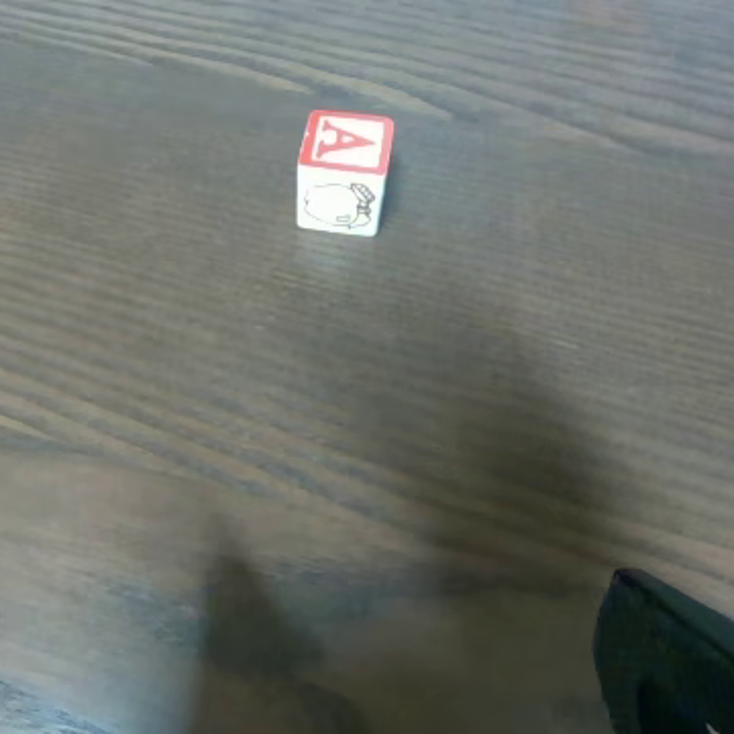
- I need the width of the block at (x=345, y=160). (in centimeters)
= 3.0
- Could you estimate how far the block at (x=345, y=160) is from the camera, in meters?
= 0.224
